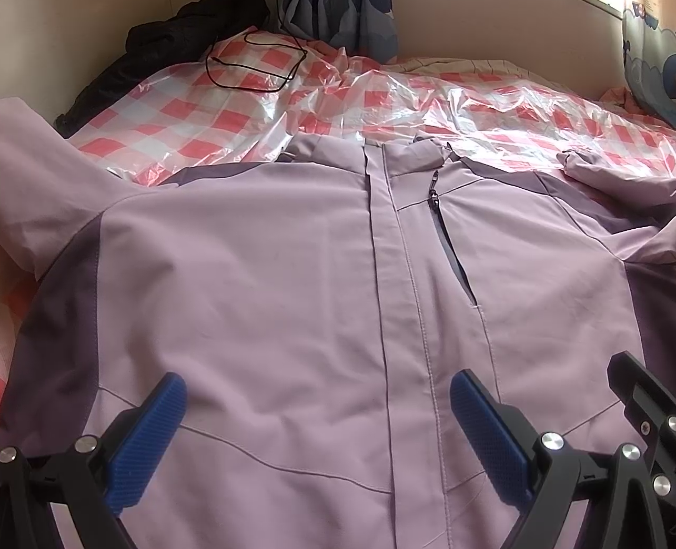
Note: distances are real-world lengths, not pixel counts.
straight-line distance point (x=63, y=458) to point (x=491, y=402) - 11.7 centimetres
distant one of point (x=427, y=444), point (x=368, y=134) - point (x=368, y=134)
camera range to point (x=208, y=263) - 20.5 centimetres
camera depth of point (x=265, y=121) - 52.8 centimetres
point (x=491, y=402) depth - 8.4 centimetres
